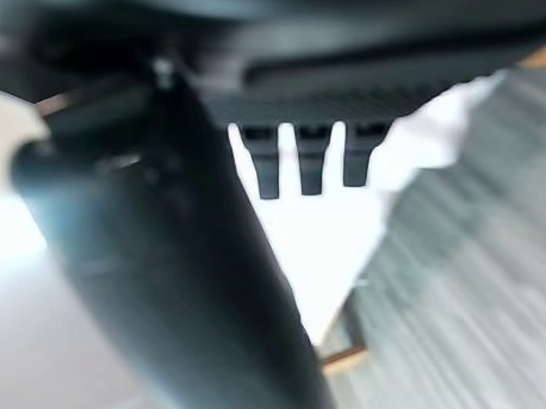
The depth of pixel (541,240) is 739 mm.
Pixel (385,57) lies at roughly 61 mm from the camera.
The z-distance from the camera to pixel (250,87) is 69 mm.
Pixel (234,103) lies at roughly 88 mm from the camera.
Along the camera's viewing axis, pixel (478,48) is 58 mm out.
Pixel (193,380) is at a depth of 67 mm.
In this image, the depth of pixel (193,386) is roughly 67 mm.
